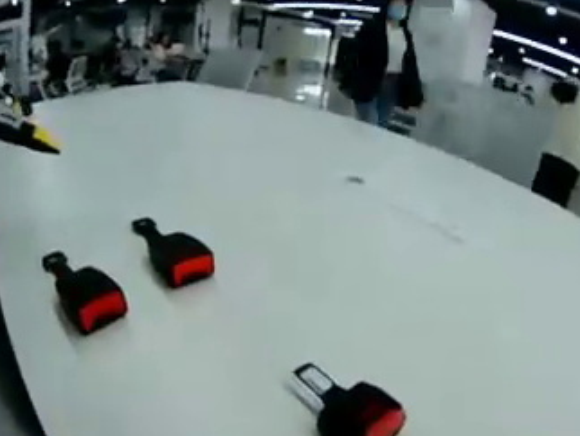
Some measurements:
Which has more distance from the camera: the spot at [296, 123] or the spot at [177, 128]? the spot at [296, 123]
What's the camera's distance to the spot at [530, 317] in meters? 0.411 meters
What's the length of the vector from the spot at [177, 128] to the spot at [476, 177] in meters? 0.953 meters
If I'm looking through this camera, how far away is the spot at [116, 229] in meters? 0.512 meters
Does the spot at [251, 112] lie beyond 1 meter of the camera? (yes/no) yes
State how much farther from the camera the spot at [476, 177] is than the spot at [146, 236]. (in meters) 0.593 meters
